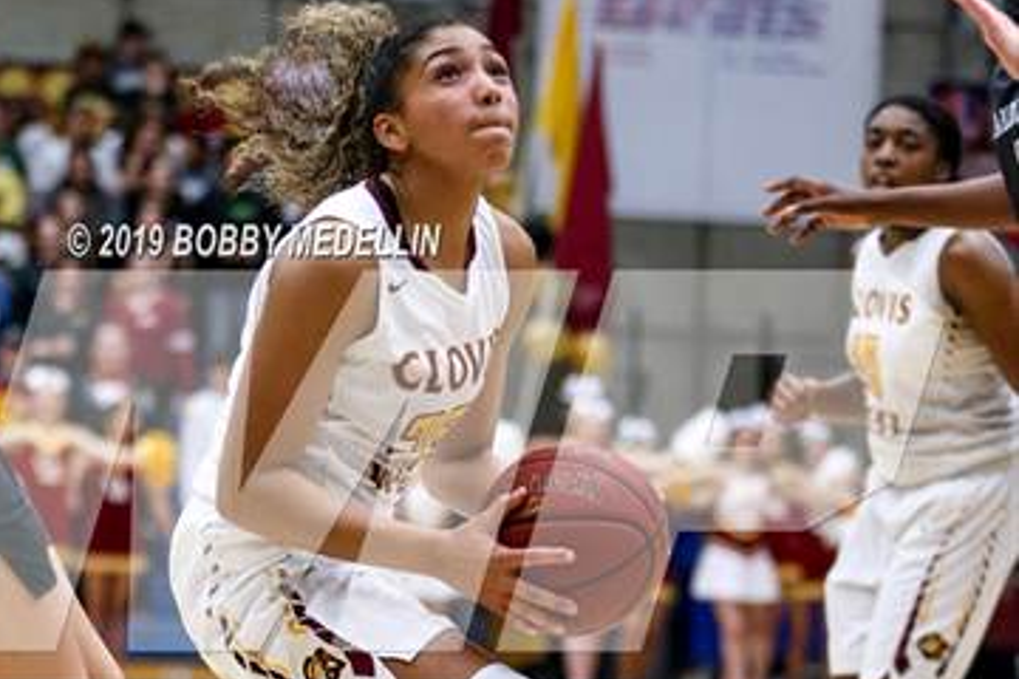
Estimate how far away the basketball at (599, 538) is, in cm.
475.0
